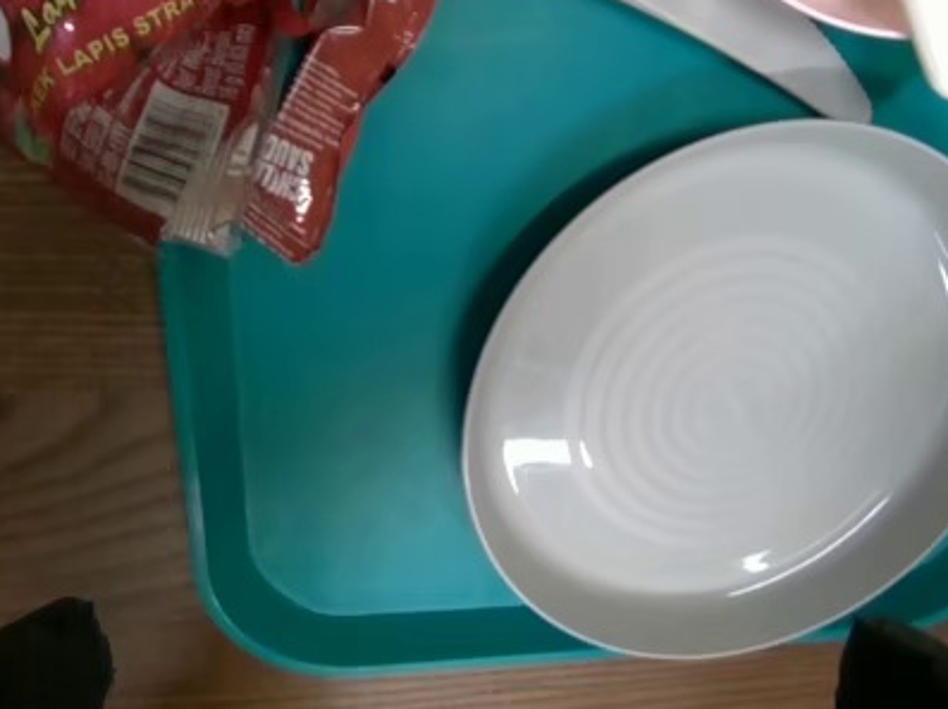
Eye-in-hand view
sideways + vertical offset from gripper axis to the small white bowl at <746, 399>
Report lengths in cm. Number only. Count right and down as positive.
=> [9.1, 5.3]
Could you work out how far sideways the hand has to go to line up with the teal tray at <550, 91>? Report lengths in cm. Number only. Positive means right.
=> 2.1
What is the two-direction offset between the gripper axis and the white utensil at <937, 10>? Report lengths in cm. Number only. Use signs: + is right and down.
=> [11.3, -6.8]
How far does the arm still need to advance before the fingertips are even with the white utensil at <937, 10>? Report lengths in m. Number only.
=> 0.137
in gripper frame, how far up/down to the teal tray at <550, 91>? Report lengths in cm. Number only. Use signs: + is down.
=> -4.6
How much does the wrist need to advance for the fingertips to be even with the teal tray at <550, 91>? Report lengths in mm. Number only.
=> 154
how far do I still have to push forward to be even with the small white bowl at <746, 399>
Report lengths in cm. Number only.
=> 15.9
